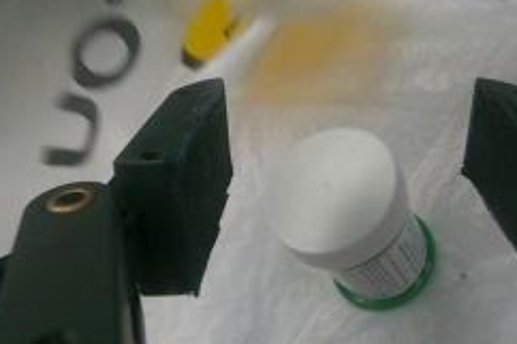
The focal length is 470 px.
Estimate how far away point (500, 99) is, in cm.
10.1
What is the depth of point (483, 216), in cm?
16.4
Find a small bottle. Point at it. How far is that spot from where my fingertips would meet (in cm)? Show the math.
Where the fingertips would meet: at (346, 126), depth ≈ 10.8 cm
Small bottle: at (345, 223), depth ≈ 12.1 cm
Ahead = object depth − fingertip depth = 12.1 − 10.8 = 1.3 cm
Right of the fingertips ≈ 0.0 cm
Down from the fingertips ≈ 2.5 cm
Distance = √(ahead² + right² + down²) = √(1.3² + 0.0² + 2.5²) = 2.8 cm
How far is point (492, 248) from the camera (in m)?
0.156
